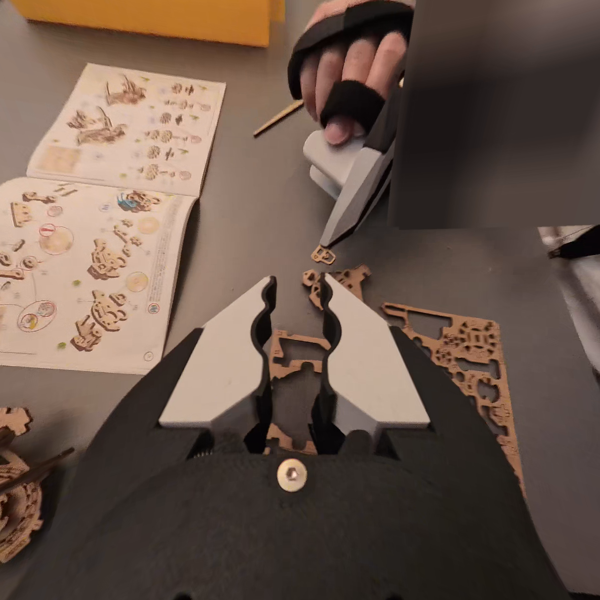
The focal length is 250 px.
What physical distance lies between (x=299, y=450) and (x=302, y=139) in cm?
28.0

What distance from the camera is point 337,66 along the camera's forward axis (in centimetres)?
16.0

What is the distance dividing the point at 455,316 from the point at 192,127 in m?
0.300

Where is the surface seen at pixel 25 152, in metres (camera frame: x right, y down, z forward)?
(-0.240, -0.129, 0.220)

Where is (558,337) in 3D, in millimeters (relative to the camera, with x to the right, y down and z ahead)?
(218, 31, 212)

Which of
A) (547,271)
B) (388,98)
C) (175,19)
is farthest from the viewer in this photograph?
(175,19)

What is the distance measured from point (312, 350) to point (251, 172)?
0.176 meters

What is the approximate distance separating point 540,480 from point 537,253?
190 millimetres

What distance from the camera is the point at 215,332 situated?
0.092 meters

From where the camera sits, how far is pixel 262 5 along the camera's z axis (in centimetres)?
26.0

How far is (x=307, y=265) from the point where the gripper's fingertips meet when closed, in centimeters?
6.1

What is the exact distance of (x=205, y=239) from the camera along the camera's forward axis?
210 millimetres

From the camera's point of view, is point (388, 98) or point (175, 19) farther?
point (175, 19)

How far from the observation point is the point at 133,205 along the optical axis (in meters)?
0.199

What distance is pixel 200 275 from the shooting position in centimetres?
19.9

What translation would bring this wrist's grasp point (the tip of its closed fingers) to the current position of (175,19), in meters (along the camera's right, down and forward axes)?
(-0.133, -0.285, 0.116)

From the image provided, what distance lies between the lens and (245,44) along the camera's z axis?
293 millimetres

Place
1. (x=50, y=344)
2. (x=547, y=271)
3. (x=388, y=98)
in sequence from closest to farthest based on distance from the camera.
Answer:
(x=388, y=98) < (x=50, y=344) < (x=547, y=271)

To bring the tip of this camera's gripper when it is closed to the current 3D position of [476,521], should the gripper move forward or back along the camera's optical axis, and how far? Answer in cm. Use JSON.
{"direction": "back", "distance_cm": 10.9}

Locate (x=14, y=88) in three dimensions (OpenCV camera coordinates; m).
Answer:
(-0.275, -0.203, 0.243)

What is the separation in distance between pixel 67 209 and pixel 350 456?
0.824 ft

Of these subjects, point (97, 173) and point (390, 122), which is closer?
point (390, 122)

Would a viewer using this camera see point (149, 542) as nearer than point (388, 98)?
Yes

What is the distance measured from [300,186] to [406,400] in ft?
0.720

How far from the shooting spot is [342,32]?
150mm

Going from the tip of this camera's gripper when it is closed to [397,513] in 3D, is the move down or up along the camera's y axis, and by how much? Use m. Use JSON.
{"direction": "down", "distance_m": 0.052}

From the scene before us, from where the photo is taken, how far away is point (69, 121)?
0.769ft
